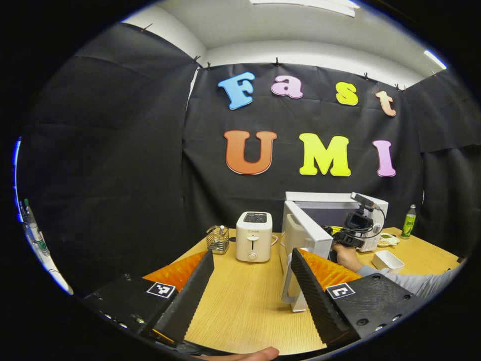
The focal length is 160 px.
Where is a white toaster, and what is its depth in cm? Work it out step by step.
Position in the image: (253, 228)
Edge pixels: (235, 236), (271, 236)
Size in pixels = 271 - 235 = 36 px
Physical size ~ 11.2 cm
Distance from the camera = focal length * physical size / size in pixels = 160 * 11.2 / 36 = 49.8 cm
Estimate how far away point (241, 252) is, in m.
0.479
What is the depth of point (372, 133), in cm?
82.9
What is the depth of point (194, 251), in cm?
50.7
